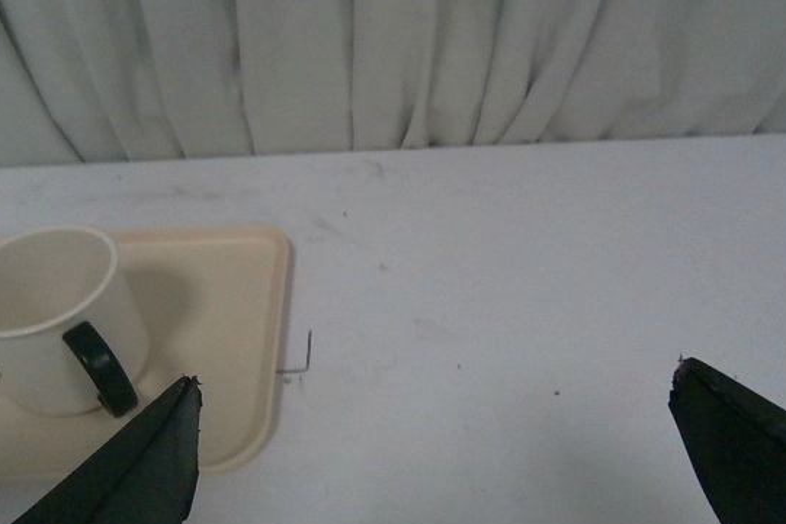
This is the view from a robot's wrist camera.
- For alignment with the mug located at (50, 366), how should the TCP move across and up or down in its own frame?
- left by 7.2 inches and down by 5.8 inches
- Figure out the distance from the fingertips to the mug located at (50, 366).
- about 11.4 inches
